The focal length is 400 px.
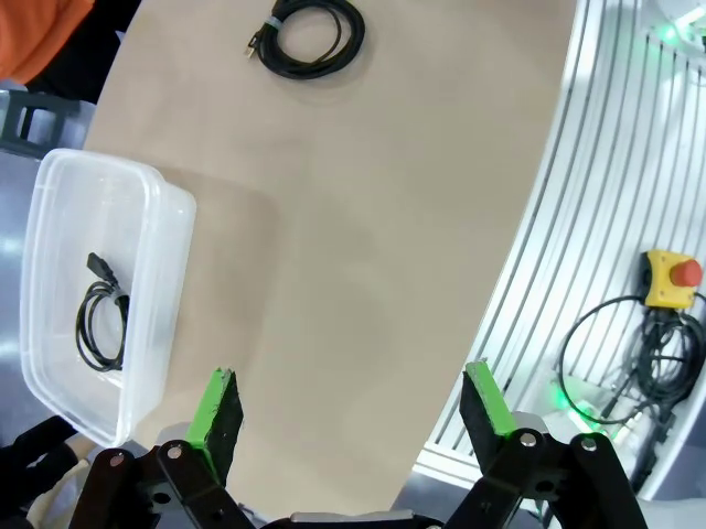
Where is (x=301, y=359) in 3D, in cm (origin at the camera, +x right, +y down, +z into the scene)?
(-5.8, 10.0, 44.9)

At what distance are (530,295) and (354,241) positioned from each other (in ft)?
0.93

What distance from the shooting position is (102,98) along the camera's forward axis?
1.560 ft

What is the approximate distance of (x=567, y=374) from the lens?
0.53m

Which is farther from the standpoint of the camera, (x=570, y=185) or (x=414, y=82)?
(x=570, y=185)

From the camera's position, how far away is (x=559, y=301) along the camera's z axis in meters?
0.53

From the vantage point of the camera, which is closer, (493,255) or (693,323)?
(493,255)

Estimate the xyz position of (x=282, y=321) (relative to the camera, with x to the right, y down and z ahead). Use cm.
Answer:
(-7.9, 5.5, 44.9)

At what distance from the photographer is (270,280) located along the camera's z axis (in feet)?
1.47

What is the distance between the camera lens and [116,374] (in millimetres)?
483

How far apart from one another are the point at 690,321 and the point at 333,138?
596 millimetres

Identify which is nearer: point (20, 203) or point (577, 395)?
point (577, 395)

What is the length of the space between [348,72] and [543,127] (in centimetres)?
22.3

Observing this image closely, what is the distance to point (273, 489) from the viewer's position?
47.5cm

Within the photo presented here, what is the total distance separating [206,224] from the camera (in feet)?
1.50

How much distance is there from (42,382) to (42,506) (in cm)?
177.7

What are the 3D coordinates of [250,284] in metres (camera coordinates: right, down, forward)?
(-0.117, 0.014, 0.452)

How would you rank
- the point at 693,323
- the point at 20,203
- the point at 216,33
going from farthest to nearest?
the point at 20,203 → the point at 693,323 → the point at 216,33

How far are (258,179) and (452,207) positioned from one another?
0.714ft

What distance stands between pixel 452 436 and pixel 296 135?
1.601 feet

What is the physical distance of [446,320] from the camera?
0.42 metres

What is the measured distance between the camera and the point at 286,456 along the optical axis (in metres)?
0.47

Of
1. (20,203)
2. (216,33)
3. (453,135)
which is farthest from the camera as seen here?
(20,203)
